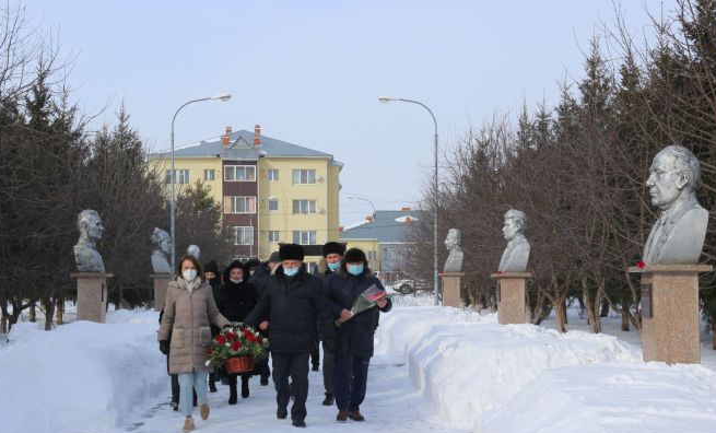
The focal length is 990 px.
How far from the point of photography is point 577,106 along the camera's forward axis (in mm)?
26513

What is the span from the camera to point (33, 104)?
94.6 ft

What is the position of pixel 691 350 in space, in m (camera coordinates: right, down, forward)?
(3.53, 1.42, 10.48)

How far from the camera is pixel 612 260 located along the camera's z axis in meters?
22.1

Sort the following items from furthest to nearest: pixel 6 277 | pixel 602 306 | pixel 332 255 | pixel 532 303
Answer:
pixel 602 306 → pixel 532 303 → pixel 6 277 → pixel 332 255

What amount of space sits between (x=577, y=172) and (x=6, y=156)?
12.4m

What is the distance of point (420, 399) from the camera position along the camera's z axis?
1326cm

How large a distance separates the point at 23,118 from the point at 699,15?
46.5ft

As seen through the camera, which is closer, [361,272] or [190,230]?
[361,272]

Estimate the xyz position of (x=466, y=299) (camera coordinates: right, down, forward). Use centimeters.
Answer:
(530, 404, 4840)

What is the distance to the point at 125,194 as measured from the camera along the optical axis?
3615cm

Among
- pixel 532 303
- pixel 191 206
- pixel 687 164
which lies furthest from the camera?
pixel 191 206

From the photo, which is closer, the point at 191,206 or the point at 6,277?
the point at 6,277

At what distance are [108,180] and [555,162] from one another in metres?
16.5

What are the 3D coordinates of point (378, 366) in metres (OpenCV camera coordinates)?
(0.39, 2.82, 18.56)

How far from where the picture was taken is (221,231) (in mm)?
66441

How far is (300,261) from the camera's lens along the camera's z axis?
445 inches

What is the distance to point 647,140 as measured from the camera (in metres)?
19.8

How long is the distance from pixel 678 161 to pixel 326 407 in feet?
17.5

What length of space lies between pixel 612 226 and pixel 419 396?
26.6ft

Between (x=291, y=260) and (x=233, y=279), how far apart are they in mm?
2988

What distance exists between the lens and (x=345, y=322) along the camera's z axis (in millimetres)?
11740

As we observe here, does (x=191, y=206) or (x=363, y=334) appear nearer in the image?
(x=363, y=334)
